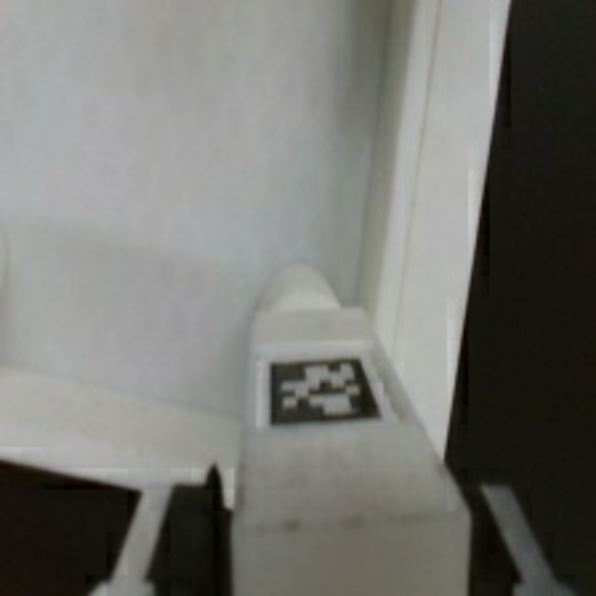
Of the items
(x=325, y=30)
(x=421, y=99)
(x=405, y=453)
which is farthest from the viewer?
(x=325, y=30)

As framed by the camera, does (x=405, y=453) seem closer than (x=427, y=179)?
Yes

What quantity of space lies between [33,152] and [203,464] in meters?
0.080

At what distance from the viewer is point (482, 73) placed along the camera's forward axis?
0.400 feet

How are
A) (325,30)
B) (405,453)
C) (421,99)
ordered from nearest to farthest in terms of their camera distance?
(405,453), (421,99), (325,30)

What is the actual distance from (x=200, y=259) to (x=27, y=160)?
5.8 centimetres

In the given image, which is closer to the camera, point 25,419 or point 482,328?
point 25,419

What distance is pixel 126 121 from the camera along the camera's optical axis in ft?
0.460

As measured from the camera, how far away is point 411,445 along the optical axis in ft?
0.217

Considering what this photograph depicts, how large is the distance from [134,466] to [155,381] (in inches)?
1.07

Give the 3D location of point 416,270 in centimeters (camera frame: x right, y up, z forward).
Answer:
(3.5, 0.4, 12.7)

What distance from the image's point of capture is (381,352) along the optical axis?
0.092m

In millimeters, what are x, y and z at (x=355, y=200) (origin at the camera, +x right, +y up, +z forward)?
(19, 19, 150)

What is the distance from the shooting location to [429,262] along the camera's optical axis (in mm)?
127

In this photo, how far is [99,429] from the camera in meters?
0.130

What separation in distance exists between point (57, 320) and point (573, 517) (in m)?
0.205

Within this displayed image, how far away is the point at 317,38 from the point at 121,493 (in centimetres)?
11.6

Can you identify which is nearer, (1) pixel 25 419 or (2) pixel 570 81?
(1) pixel 25 419

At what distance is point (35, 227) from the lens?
0.463ft

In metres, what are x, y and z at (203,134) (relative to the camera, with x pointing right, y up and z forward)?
(-0.034, 0.030, 0.143)

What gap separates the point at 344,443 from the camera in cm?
6.9

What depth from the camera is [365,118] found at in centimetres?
14.7
